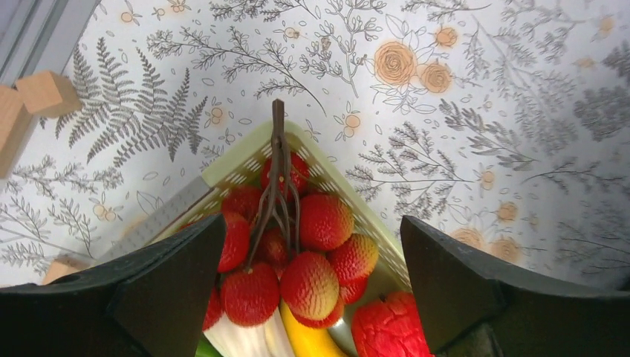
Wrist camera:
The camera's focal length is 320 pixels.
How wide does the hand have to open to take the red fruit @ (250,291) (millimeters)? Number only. 34
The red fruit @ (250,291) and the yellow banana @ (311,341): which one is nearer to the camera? red fruit
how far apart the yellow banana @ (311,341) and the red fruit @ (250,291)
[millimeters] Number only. 83
